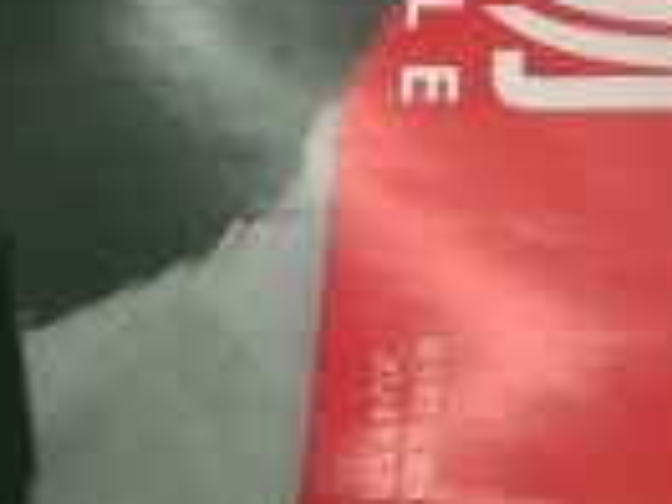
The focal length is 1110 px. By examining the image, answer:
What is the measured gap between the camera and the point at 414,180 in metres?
0.10

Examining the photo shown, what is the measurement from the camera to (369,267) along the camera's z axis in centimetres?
9.5

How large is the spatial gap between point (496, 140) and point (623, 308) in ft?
0.06

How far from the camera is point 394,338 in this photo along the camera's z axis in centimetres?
9.3

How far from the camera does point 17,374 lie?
0.292 ft

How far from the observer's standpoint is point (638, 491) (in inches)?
3.34

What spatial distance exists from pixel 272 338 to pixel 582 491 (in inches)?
1.11

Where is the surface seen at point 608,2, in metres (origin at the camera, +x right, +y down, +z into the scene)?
(0.027, -0.025, 0.108)

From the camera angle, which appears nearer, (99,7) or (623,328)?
(623,328)

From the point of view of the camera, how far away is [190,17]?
108mm

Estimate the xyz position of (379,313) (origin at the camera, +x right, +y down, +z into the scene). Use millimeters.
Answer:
(4, 5, 94)

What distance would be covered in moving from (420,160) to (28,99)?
0.04 metres

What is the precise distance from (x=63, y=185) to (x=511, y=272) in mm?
41

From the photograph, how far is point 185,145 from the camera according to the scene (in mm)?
102

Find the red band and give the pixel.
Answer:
(562, 185)

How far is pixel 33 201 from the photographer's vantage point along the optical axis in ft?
0.33

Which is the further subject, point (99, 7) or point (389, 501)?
point (99, 7)
